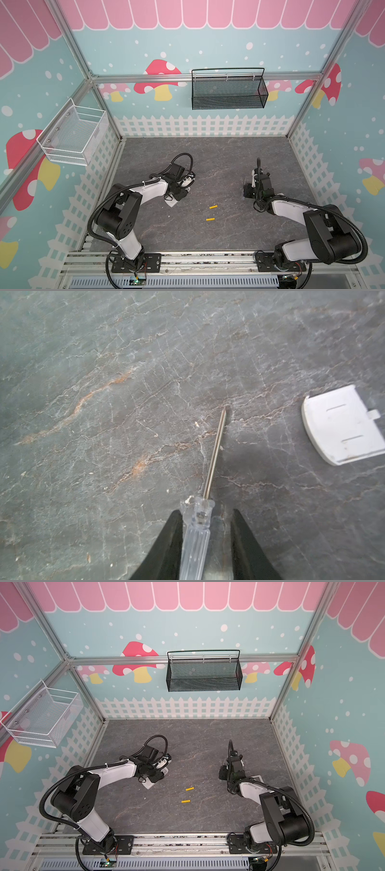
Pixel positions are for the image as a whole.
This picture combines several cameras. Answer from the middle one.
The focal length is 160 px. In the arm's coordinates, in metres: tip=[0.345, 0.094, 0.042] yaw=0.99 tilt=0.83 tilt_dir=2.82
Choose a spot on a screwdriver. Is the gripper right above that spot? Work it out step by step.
Screwdriver: pixel (196, 536)
Where the gripper would land: (216, 513)
Error right in the picture ≈ -0.015 m
Error up in the picture ≈ -0.014 m
Picture right, in the arm's axes = (cos(yaw), sin(yaw)) = (cos(0.99), sin(0.99)) = (0.549, 0.836)
Picture up, in the arm's axes = (-sin(yaw), cos(yaw)) = (-0.836, 0.549)
Move = error right × picture right + error up × picture up = -0.015 × (0.549, 0.836) + (-0.014) × (-0.836, 0.549) = (0.003, -0.020) m
Target = tip + move = (0.345, 0.094) + (0.003, -0.020) = (0.348, 0.074) m
Length of the move = √(0.003² + (-0.020)²) = 0.02022 m
Lined up (within 0.02 m)? 0.02022 ≥ 0.02, so no
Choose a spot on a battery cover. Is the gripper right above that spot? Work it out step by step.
Battery cover: pixel (341, 426)
Where the gripper would land: (216, 513)
Error right in the picture ≈ 0.094 m
Error up in the picture ≈ 0.056 m
Picture right, in the arm's axes = (cos(yaw), sin(yaw)) = (cos(0.99), sin(0.99)) = (0.549, 0.836)
Picture up, in the arm's axes = (-sin(yaw), cos(yaw)) = (-0.836, 0.549)
Move = error right × picture right + error up × picture up = 0.094 × (0.549, 0.836) + 0.056 × (-0.836, 0.549) = (0.005, 0.109) m
Target = tip + move = (0.345, 0.094) + (0.005, 0.109) = (0.350, 0.203) m
Length of the move = √(0.005² + 0.109²) = 0.109 m
Lined up (within 0.02 m)? 0.109 ≥ 0.02, so no
